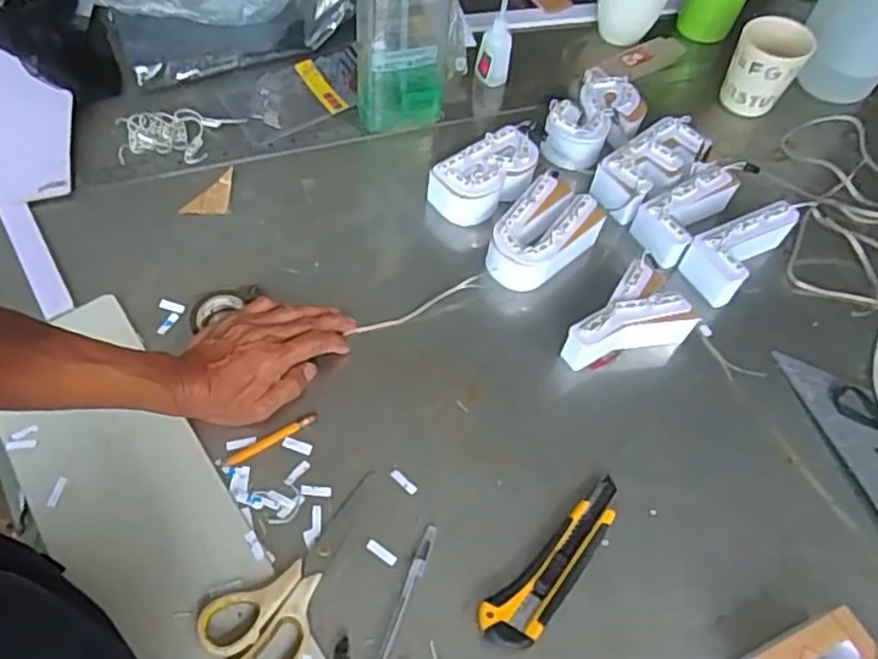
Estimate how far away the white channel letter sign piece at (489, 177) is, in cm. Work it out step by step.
Edge pixels: (432, 208), (537, 145)
True span across the line of sight: about 12.7 cm
Apparent span = sqrt((537 - 432)^2 + (208 - 145)^2) = 122 px
Focal length: about 700 px
Distance = focal length * true span / apparent span = 700 * 12.7 / 122 = 72.9 cm
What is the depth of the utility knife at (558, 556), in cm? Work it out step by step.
Edge pixels: (616, 487), (479, 631)
True span across the line of sight: about 15.2 cm
Apparent span = sqrt((616 - 479)^2 + (631 - 487)^2) = 199 px
Distance = focal length * true span / apparent span = 700 * 15.2 / 199 = 53.5 cm
